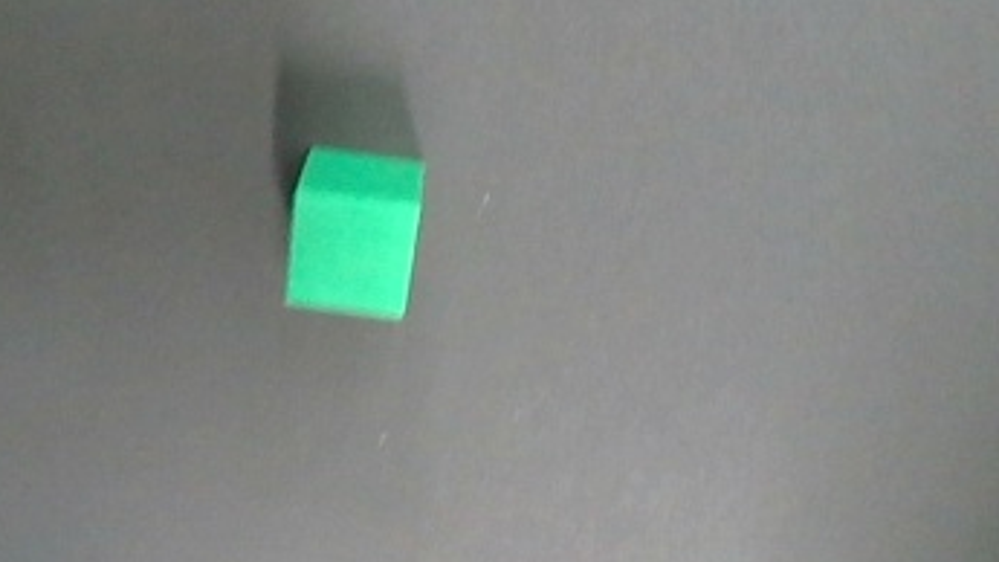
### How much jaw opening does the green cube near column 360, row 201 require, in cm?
Approx. 3.4 centimeters

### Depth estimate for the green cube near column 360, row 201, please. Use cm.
Approx. 30.9 centimeters

